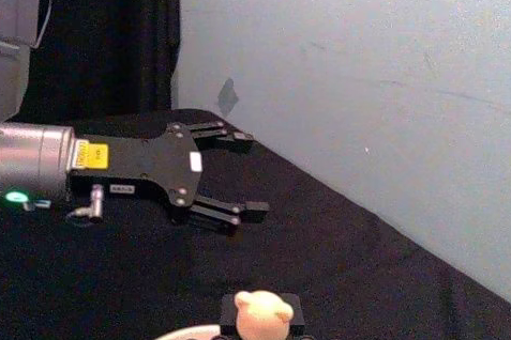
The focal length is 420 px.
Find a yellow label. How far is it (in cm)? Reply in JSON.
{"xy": [91, 154], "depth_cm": 31.7}
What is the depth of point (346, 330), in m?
0.366
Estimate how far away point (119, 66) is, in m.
0.924
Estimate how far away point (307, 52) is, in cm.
60.1
